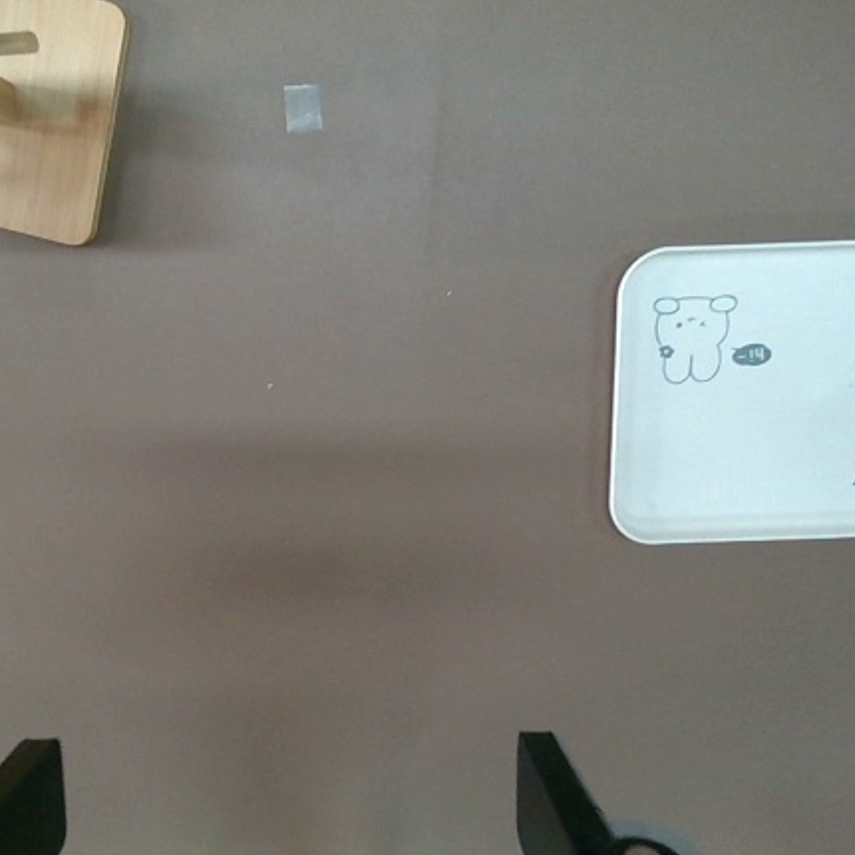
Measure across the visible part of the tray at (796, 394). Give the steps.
Actual size ~ 22.0 cm
Opposite edges: (787, 245), (797, 537)
Size in the image = sqrt((797 - 787)**2 + (537 - 245)**2) = 292 px
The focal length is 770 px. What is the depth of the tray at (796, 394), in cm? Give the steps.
Depth = focal length * actual size / size in the image = 770 * 22.0 / 292 = 58.0 cm
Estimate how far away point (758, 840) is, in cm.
65.6
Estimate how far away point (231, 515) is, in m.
0.596
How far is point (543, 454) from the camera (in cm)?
58.0
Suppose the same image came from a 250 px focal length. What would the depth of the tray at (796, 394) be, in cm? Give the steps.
Depth = focal length * actual size / size in the image = 250 * 22.0 / 292 = 18.8 cm
